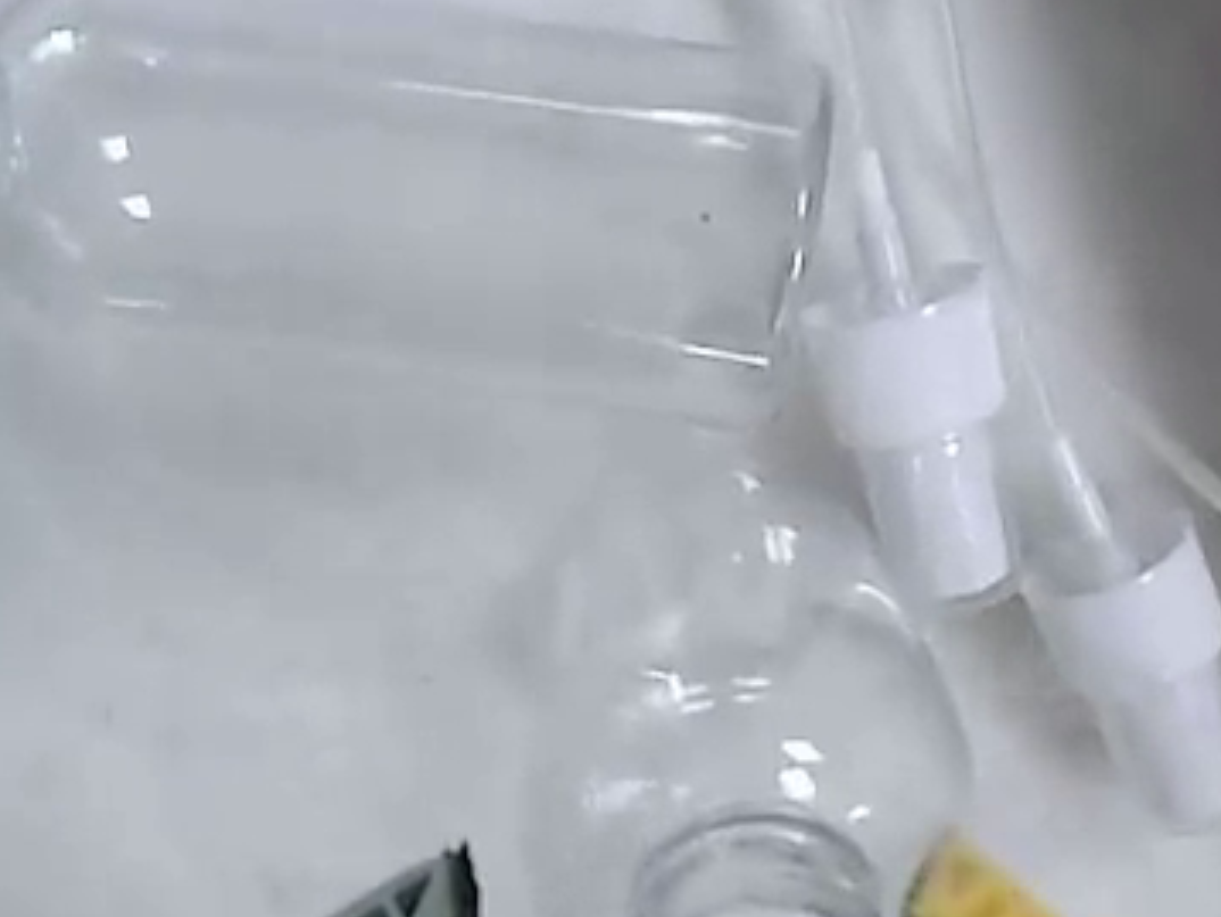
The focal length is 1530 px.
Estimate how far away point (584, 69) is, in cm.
20.1
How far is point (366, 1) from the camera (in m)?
0.200
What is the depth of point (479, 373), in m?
0.214
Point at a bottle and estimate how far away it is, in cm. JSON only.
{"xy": [554, 206], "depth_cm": 20.6}
